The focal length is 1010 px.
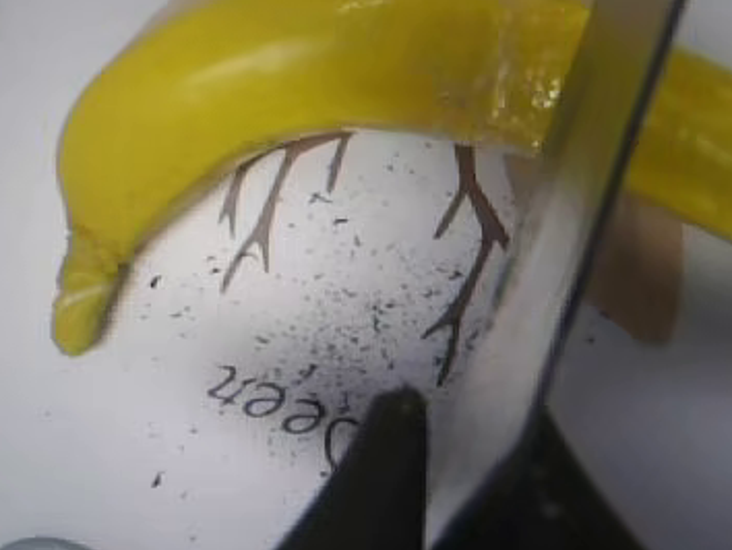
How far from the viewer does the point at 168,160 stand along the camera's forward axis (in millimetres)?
205

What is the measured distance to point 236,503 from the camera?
0.234 m

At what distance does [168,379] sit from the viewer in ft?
0.766

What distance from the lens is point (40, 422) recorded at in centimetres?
23.6

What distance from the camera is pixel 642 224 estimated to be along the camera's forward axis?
8.86 inches

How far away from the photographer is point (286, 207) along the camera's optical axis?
0.229m

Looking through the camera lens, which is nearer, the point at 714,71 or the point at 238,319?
the point at 714,71

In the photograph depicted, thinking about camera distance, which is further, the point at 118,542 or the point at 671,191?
the point at 118,542

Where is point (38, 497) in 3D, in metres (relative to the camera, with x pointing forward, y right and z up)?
(0.238, -0.073, -0.049)

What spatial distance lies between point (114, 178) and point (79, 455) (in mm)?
67

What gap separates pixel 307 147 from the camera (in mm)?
228

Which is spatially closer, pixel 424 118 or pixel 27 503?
pixel 424 118

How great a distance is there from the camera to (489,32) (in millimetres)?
195

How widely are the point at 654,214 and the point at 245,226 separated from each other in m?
0.092

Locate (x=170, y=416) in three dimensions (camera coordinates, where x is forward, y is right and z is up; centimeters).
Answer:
(23.4, -4.3, -3.1)

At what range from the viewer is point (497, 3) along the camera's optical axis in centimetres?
19.5

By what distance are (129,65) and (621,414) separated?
13.0 cm

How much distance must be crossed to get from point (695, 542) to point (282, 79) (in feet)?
0.452

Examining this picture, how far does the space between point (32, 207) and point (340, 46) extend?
0.084 m

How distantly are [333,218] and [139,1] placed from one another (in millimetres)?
65

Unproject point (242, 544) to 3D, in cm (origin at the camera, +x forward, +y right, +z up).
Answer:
(23.5, -2.7, -6.0)
